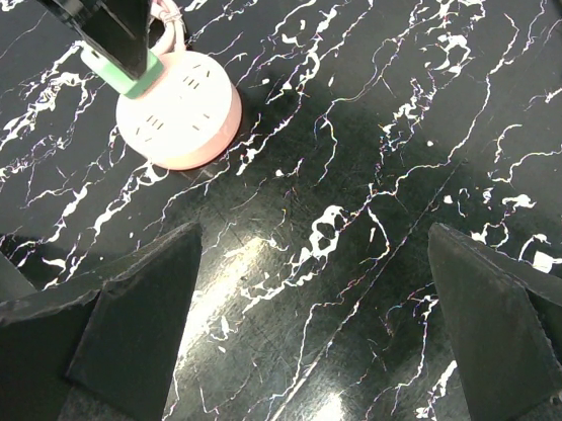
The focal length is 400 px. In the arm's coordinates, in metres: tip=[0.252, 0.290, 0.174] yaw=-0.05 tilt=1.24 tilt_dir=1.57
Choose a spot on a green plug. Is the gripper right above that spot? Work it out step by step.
Green plug: at (126, 86)
Where the gripper would land: (342, 284)
Error right in the picture ≈ -0.159 m
Error up in the picture ≈ 0.144 m
Picture right, in the arm's axes = (cos(yaw), sin(yaw)) = (cos(-0.05), sin(-0.05)) = (0.999, -0.050)
Picture up, in the arm's axes = (-sin(yaw), cos(yaw)) = (0.050, 0.999)
Move = error right × picture right + error up × picture up = -0.159 × (0.999, -0.050) + 0.144 × (0.050, 0.999) = (-0.152, 0.152) m
Target = tip + move = (0.252, 0.290) + (-0.152, 0.152) = (0.100, 0.442) m
Length of the move = √((-0.152)² + 0.152²) = 0.215 m
Lined up (within 0.02 m)? 0.215 ≥ 0.02, so no
